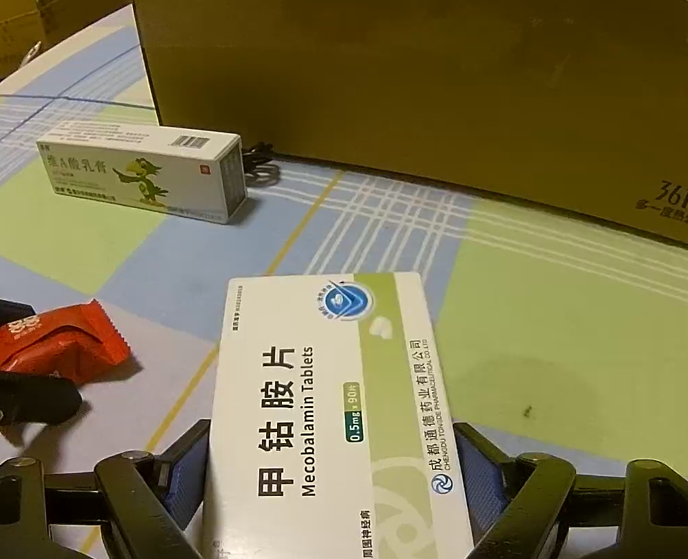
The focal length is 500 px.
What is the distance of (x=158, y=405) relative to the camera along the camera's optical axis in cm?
17.3

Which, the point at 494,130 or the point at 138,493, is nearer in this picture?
the point at 138,493

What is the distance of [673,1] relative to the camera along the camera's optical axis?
0.157 meters

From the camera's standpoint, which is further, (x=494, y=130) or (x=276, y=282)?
(x=494, y=130)

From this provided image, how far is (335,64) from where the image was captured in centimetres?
23.4

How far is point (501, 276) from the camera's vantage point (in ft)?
0.723

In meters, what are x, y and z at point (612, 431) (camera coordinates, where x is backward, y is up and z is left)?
(-0.163, -0.054, -0.098)

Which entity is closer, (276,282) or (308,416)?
(308,416)

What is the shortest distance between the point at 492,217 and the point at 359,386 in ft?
0.493

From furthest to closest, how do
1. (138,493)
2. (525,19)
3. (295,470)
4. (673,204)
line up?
(673,204)
(525,19)
(295,470)
(138,493)

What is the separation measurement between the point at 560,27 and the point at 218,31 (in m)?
0.166

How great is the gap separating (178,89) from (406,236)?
158 mm

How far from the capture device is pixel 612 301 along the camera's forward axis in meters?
0.210

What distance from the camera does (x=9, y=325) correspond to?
0.548 feet

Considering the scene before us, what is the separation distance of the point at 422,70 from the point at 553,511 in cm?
20.3

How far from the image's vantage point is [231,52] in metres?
0.247

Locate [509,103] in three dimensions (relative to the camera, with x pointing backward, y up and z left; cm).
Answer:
(-22.0, 8.2, -7.7)

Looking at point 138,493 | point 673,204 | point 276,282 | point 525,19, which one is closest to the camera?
point 138,493

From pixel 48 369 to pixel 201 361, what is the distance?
59 millimetres

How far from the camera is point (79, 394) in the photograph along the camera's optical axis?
0.168 meters

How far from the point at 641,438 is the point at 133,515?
0.561ft

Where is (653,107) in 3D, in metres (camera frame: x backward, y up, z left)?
(-0.193, 0.080, -0.140)

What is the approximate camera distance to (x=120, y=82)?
1.276 ft
